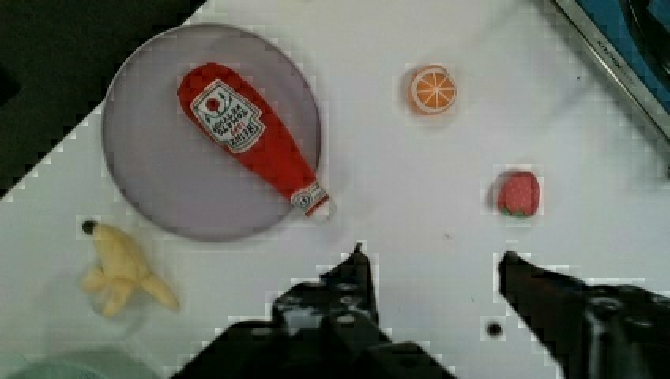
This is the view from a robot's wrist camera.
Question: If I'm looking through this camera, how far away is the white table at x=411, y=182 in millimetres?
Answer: Roughly 556 mm.

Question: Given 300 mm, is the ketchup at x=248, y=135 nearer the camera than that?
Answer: No.

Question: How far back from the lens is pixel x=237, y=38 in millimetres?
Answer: Roughly 532 mm.

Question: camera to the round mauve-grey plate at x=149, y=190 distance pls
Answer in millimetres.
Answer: Roughly 542 mm.

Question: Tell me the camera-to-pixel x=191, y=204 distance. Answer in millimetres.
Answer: Roughly 547 mm.

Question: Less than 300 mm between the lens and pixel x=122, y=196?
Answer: No.

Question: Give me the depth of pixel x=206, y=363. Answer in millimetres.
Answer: Roughly 92 mm.

